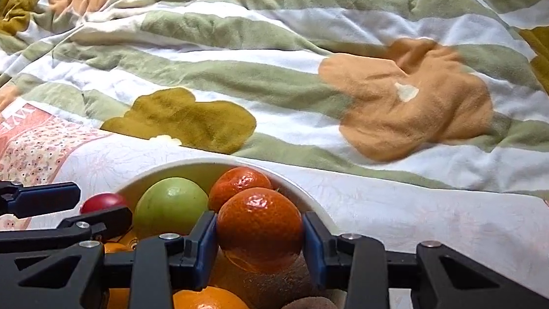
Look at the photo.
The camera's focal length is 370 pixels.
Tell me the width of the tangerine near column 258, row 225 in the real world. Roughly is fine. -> roughly 3 centimetres
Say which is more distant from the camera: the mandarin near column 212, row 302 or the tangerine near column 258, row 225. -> the mandarin
